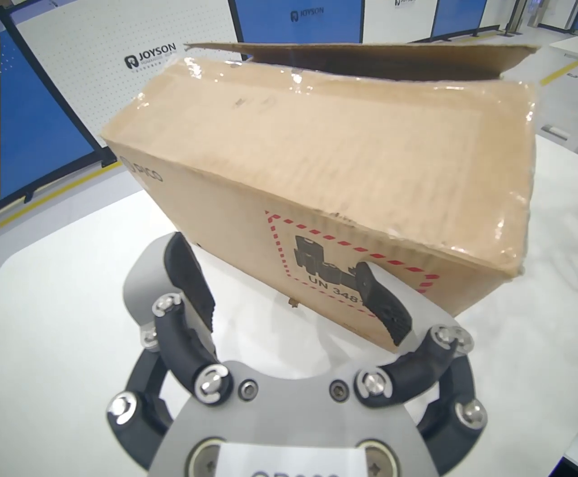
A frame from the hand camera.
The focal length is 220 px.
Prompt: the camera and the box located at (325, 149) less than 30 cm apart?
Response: Yep

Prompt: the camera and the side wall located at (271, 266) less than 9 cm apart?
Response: Nope

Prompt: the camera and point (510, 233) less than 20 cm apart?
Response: Yep

